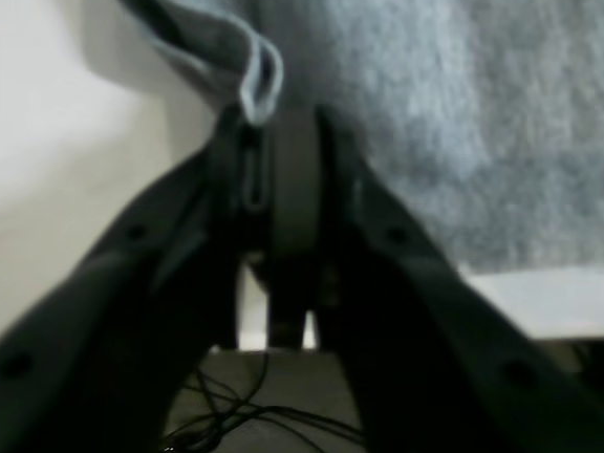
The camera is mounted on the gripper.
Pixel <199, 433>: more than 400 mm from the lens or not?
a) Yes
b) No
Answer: a
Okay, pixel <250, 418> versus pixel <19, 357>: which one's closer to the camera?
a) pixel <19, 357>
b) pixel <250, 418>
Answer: a
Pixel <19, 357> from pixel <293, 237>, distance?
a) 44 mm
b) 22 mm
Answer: a
